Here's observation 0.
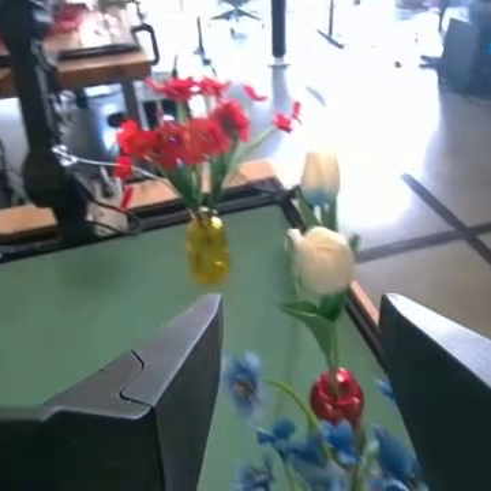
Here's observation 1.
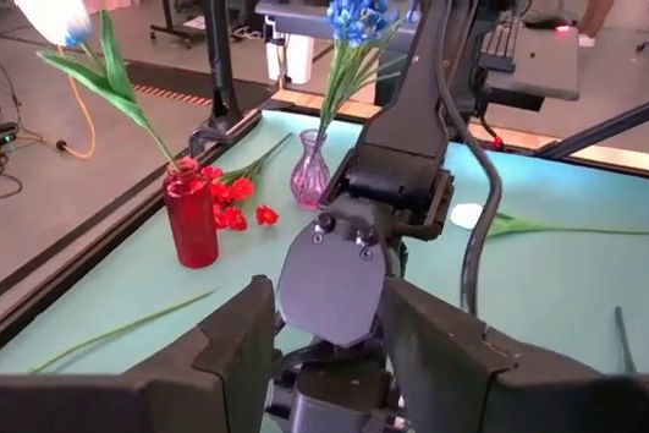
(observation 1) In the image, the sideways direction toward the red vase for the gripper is left.
